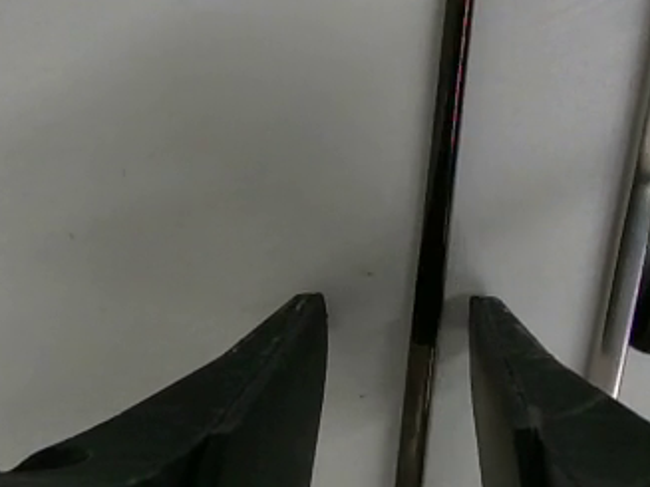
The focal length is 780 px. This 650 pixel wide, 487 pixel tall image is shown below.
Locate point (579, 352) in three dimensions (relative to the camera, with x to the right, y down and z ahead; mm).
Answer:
(51, 22, 150)

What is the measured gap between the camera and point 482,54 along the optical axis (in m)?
0.129

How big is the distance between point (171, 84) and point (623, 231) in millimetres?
85

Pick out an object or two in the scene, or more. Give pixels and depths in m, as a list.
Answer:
- thin dark chopstick [446,118]: 0.133 m

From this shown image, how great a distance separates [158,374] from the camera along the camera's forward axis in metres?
0.166

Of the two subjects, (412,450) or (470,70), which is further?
(412,450)

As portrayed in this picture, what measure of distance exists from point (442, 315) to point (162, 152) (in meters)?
0.061

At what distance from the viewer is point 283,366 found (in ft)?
0.358

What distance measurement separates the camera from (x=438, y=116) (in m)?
0.134

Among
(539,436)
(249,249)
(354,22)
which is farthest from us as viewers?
(249,249)

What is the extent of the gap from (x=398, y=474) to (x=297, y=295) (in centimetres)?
5.0

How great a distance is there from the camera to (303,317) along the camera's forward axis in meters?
0.132

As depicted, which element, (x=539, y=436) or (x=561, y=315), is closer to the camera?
(x=539, y=436)

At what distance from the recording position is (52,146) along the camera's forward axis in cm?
14.8

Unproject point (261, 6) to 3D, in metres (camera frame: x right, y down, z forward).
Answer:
(-0.010, -0.040, 0.132)

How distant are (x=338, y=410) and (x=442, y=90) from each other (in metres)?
0.071

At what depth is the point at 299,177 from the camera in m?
0.143

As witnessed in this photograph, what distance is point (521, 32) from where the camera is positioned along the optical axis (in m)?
0.127
